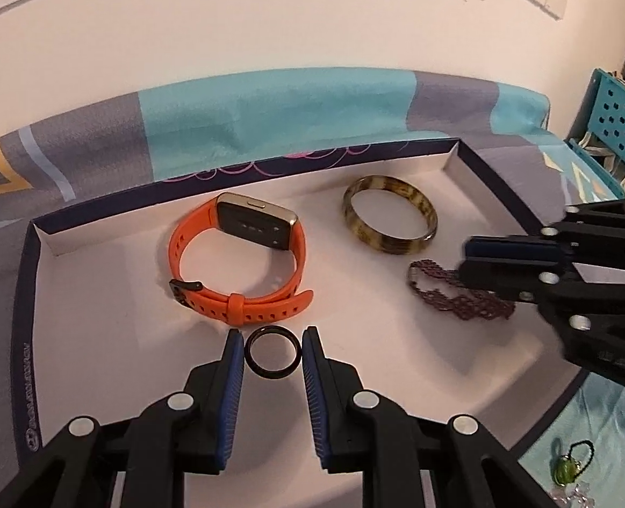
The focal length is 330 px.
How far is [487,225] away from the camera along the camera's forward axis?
8.69 inches

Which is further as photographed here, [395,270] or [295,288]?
[395,270]

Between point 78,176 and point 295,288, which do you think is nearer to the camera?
point 295,288

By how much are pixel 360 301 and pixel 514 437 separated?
11.3 cm

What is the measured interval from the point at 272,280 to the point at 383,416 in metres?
0.100

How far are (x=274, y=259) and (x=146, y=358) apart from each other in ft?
0.263

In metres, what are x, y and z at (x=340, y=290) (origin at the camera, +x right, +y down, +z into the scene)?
(0.014, 0.018, 0.165)

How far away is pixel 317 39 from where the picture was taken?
23.2 centimetres

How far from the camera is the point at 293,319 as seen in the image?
0.151 m

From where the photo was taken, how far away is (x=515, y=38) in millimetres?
317

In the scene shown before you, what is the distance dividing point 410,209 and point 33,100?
0.276 metres

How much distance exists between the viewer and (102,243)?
15.5 cm

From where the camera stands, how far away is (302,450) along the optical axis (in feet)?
0.377

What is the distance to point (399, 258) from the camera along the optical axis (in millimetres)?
184

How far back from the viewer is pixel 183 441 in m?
0.065

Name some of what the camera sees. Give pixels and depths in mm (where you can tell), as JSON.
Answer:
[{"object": "mottled brown bangle", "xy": [389, 220]}, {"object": "dark purple beaded bracelet", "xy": [461, 295]}, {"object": "shallow white tray", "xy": [96, 317], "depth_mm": 131}, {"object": "green pendant", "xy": [569, 467]}, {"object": "orange smartwatch", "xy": [238, 258], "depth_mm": 167}, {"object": "blue perforated crate", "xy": [617, 129]}]

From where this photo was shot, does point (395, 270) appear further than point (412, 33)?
No

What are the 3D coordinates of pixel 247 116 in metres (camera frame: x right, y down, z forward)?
(-0.047, -0.105, 0.233)
